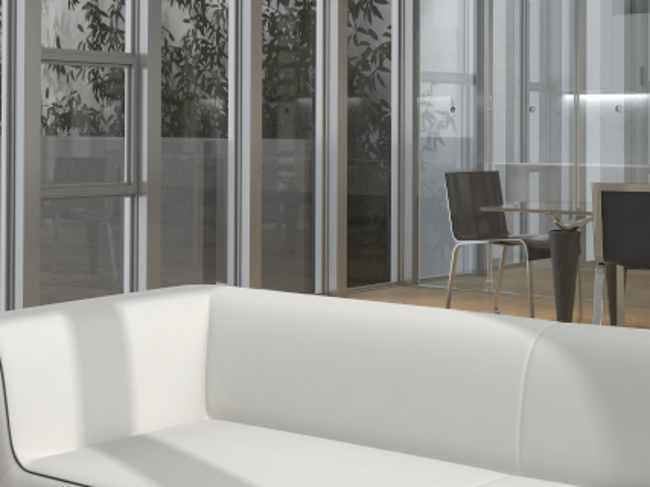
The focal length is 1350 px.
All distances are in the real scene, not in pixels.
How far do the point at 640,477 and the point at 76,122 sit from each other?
524 centimetres

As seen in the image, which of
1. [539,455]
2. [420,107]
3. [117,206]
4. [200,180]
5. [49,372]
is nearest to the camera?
[539,455]

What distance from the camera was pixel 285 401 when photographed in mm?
3694

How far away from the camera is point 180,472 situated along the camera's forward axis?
3.22 metres

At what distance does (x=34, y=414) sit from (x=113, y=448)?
0.21 m

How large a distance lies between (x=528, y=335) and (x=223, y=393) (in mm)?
961

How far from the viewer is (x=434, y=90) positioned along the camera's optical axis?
10004 mm

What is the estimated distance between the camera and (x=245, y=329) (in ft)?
12.5

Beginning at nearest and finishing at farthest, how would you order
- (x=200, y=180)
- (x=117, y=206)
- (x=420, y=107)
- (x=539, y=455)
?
(x=539, y=455)
(x=117, y=206)
(x=200, y=180)
(x=420, y=107)

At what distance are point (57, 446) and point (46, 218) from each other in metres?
4.26

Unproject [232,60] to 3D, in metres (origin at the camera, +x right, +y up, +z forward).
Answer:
(-0.60, 1.19, 8.68)

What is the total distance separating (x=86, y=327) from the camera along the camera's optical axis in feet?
11.8

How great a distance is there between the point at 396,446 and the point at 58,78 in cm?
465

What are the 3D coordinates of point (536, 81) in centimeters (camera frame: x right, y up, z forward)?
(149, 114, 945)

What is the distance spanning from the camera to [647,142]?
893 cm

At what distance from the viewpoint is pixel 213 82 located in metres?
8.56

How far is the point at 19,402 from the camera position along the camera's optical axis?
11.1ft

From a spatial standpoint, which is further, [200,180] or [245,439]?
[200,180]

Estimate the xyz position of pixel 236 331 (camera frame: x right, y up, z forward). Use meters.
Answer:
(-0.25, -0.24, 3.83)

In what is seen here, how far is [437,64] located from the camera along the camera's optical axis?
32.7ft

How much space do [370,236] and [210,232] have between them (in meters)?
1.71

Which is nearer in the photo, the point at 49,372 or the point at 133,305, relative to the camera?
the point at 49,372

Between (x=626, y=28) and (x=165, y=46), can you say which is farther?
(x=626, y=28)
